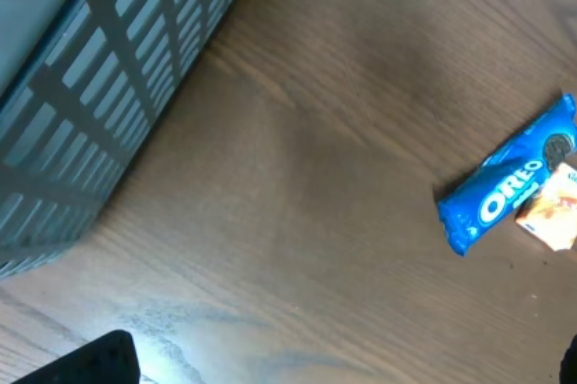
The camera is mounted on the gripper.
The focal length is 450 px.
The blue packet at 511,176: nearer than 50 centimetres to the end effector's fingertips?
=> Yes.
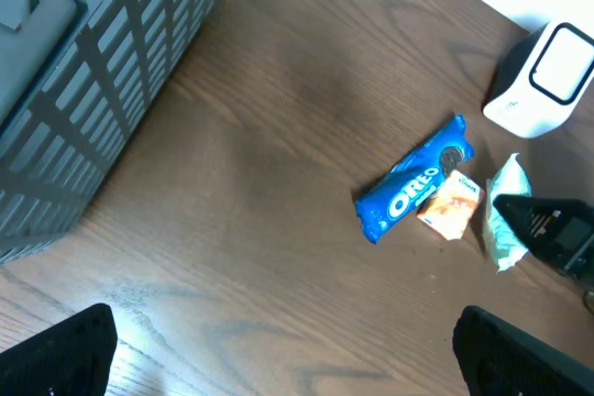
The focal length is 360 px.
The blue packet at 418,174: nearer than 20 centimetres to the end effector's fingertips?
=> No.
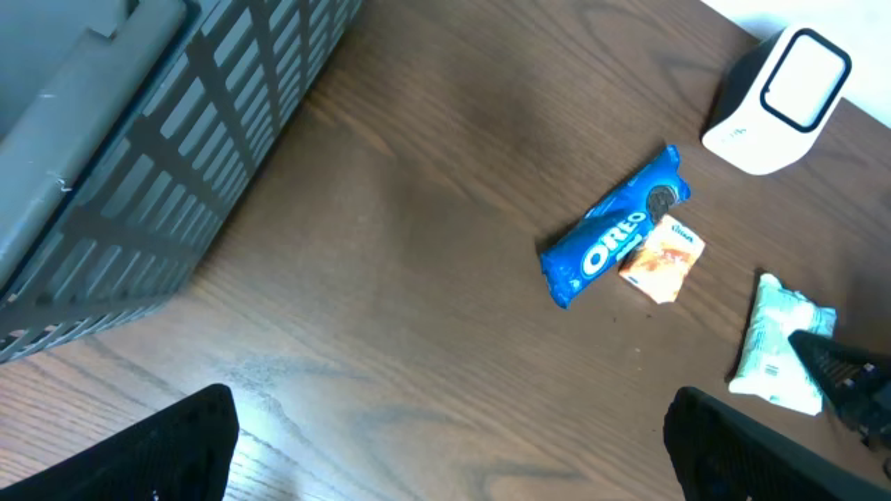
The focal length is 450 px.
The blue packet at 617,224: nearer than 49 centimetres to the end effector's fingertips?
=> Yes.
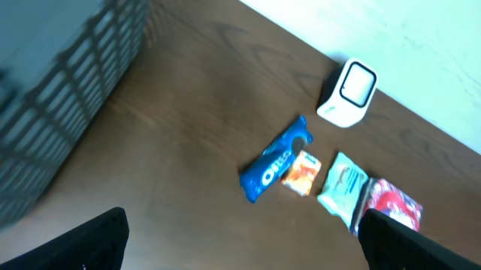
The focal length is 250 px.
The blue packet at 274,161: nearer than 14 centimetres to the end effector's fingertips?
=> No.
